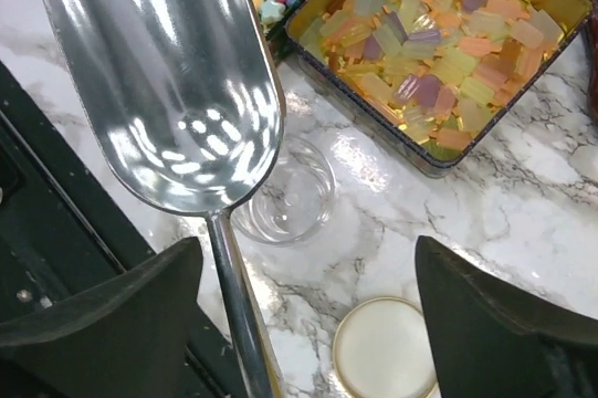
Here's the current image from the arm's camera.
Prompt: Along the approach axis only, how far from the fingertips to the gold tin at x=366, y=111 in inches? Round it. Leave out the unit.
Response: 7

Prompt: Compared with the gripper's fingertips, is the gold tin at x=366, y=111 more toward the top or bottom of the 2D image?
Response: top

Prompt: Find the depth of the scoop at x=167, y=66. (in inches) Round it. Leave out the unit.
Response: 5

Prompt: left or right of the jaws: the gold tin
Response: right

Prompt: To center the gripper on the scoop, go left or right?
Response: left

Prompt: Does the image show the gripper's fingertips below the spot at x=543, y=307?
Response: no

